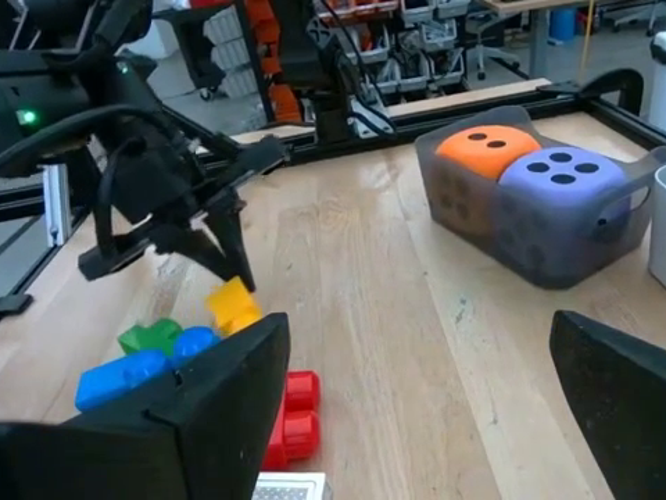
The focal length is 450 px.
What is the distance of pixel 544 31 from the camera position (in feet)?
7.913

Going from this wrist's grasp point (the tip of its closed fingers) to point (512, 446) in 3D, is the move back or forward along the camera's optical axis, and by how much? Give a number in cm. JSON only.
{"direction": "forward", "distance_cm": 14.3}

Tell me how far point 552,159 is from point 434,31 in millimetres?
1998

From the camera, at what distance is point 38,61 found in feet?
0.980

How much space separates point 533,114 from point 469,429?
514 millimetres

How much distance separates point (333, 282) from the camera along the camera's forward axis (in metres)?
0.414

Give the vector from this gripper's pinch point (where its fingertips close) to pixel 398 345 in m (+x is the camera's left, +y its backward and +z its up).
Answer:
(-0.029, -0.227, -0.052)

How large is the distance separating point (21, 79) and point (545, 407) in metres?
0.377

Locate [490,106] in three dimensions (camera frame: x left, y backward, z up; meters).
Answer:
(-0.241, -0.664, 0.219)

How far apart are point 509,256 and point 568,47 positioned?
393.1 cm

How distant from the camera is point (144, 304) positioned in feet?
1.464

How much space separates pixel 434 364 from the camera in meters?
0.312

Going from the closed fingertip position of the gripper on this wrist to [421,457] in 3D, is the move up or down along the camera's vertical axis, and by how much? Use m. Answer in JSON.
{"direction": "down", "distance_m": 0.103}

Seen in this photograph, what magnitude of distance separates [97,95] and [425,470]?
0.333 meters

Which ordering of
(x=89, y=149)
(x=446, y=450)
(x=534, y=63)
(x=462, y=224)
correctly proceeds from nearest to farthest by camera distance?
(x=446, y=450) < (x=462, y=224) < (x=89, y=149) < (x=534, y=63)

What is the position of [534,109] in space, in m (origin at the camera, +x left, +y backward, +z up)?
(-0.292, -0.623, 0.204)

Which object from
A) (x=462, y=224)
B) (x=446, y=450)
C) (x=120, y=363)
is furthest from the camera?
(x=462, y=224)

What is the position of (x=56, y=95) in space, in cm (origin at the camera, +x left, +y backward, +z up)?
(17.4, -30.0, 9.8)

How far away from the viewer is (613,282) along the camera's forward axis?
0.337 metres

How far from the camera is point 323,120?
63.5cm

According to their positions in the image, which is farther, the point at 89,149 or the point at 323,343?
the point at 89,149

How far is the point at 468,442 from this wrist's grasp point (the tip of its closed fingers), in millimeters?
189

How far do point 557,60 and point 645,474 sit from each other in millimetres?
3881

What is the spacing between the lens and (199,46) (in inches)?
137.34

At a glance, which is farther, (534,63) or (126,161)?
(534,63)

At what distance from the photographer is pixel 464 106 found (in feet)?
2.245

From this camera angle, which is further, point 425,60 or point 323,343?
point 425,60
